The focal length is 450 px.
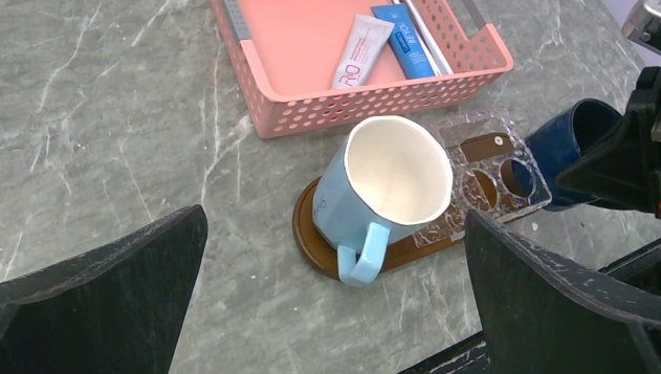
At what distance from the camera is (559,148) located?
1.294ft

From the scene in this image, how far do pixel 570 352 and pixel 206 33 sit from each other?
0.469 metres

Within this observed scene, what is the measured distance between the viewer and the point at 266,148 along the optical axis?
17.33 inches

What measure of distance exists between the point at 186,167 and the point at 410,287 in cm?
23.3

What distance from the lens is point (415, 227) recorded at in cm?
29.9

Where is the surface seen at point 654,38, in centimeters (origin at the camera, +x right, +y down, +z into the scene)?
(19.7, -9.0, 25.9)

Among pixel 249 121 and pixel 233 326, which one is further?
pixel 249 121

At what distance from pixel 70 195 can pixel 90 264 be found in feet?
1.026

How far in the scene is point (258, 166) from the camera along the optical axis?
0.429 metres

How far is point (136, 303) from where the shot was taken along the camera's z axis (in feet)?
0.349

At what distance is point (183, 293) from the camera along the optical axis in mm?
136

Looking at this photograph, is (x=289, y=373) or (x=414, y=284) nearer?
(x=289, y=373)

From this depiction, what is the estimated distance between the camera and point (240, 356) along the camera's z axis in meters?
0.361

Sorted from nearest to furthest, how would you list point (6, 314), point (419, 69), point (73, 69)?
point (6, 314) < point (73, 69) < point (419, 69)

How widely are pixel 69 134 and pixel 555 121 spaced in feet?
1.408

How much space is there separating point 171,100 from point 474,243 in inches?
14.32

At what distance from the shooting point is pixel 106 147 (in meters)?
0.391

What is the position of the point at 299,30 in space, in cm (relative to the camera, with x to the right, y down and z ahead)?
(-3.5, -17.8, 50.9)

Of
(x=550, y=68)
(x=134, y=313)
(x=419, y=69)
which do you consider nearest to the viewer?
(x=134, y=313)

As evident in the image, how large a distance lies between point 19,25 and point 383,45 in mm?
360

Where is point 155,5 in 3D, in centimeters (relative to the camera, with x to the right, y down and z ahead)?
(-18.0, -18.7, 46.3)

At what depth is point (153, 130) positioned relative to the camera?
0.410m
